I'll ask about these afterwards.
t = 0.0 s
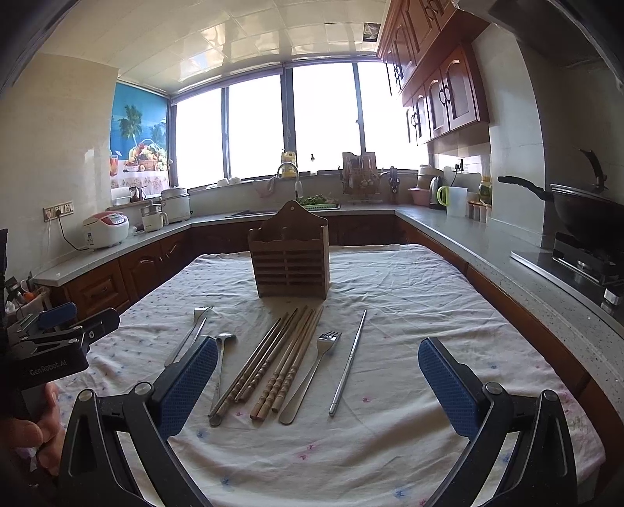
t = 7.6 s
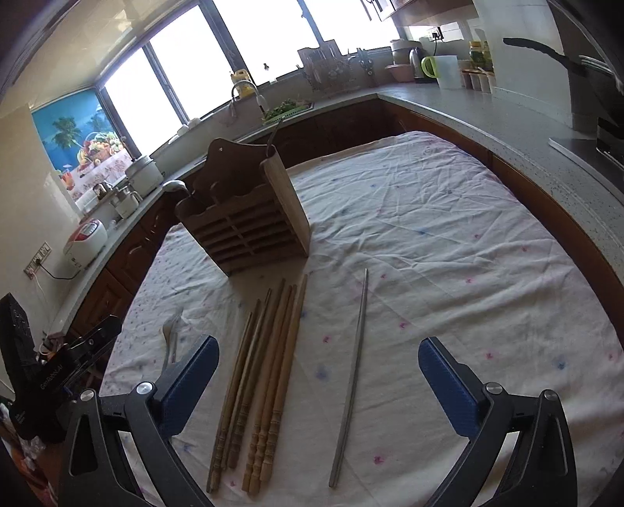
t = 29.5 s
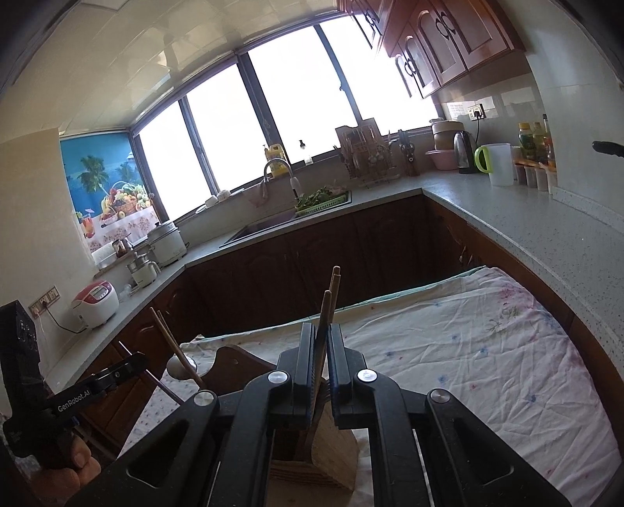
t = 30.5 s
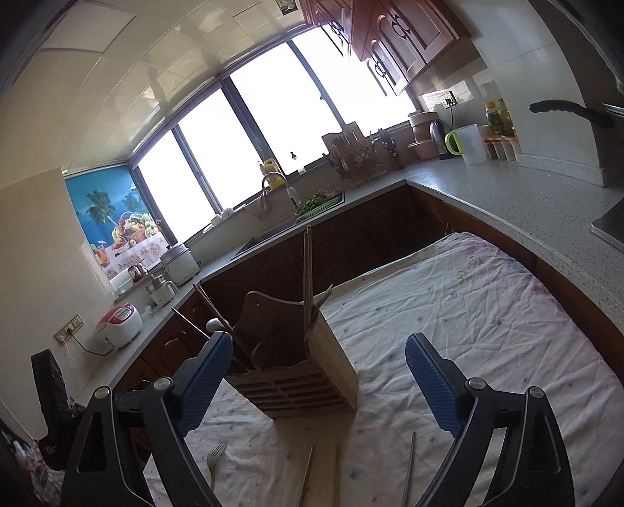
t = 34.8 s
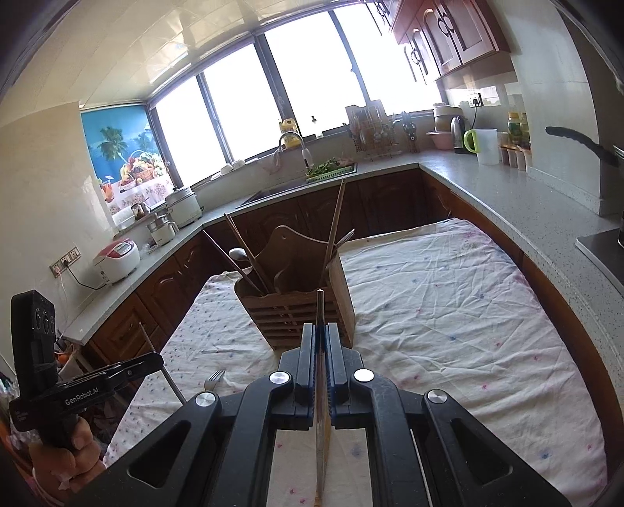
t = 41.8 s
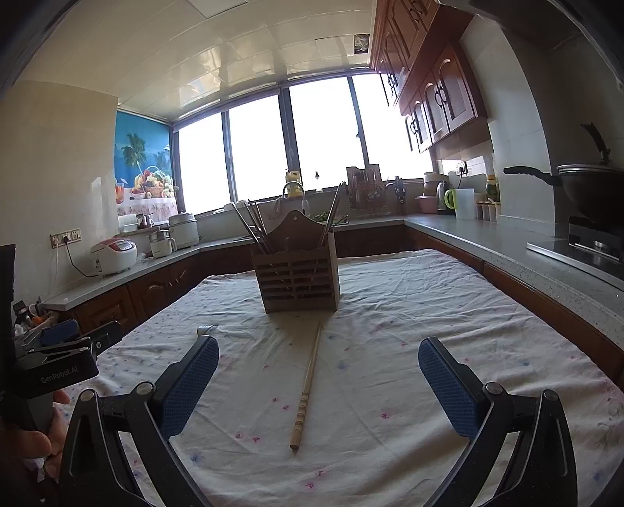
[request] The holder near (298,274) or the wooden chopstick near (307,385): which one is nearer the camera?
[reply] the wooden chopstick
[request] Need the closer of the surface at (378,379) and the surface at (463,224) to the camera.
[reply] the surface at (378,379)
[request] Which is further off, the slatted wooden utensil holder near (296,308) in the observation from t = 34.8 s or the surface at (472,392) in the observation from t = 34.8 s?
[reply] the slatted wooden utensil holder near (296,308) in the observation from t = 34.8 s
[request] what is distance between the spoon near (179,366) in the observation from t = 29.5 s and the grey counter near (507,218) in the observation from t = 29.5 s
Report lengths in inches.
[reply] about 27.7 inches
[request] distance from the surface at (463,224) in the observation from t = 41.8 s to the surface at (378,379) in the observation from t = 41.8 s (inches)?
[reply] about 34.7 inches
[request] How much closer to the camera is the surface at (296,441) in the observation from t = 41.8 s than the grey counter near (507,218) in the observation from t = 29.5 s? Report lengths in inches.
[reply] 11.3 inches
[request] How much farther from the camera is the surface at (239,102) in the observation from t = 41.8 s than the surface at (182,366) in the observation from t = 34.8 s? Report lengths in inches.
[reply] 60.2 inches
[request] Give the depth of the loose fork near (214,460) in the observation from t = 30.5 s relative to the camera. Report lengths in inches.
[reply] about 10.1 inches
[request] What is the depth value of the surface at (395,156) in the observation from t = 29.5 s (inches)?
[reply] about 51.3 inches
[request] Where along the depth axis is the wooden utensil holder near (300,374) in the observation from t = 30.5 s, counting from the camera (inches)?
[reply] about 9.7 inches
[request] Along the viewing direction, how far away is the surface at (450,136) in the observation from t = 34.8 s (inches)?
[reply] about 45.0 inches
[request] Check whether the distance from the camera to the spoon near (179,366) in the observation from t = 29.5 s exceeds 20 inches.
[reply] no
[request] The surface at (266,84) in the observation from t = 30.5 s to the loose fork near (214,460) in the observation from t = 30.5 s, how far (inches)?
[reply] about 89.0 inches
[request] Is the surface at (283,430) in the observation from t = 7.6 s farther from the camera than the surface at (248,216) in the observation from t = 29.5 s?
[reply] no
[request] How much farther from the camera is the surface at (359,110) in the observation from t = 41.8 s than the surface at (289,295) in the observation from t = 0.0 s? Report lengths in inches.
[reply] 55.3 inches
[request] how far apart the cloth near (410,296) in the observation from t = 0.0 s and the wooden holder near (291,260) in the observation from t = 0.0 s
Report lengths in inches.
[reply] about 9.3 inches
